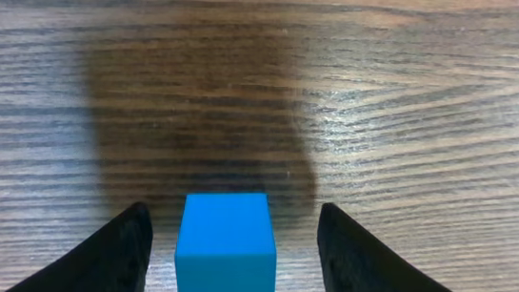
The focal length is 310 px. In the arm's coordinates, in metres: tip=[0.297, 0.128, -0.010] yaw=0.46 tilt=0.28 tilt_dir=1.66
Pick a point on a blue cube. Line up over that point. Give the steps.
Blue cube: pixel (226, 247)
Where the gripper would land: (239, 216)
Gap right in the picture ≈ -0.004 m
Gap up in the picture ≈ 0.004 m
Picture right, in the arm's axes = (cos(yaw), sin(yaw)) = (cos(0.46), sin(0.46)) = (0.896, 0.444)
Picture up, in the arm's axes = (-sin(yaw), cos(yaw)) = (-0.444, 0.896)
Move = gap right × picture right + gap up × picture up = -0.004 × (0.896, 0.444) + 0.004 × (-0.444, 0.896) = (-0.005, 0.002) m
Target = tip + move = (0.297, 0.128) + (-0.005, 0.002) = (0.292, 0.130) m
Distance to move = √((-0.005)² + 0.002²) = 0.005 m
Lined up already (within 0.02 m)? 0.005 < 0.02, so yes
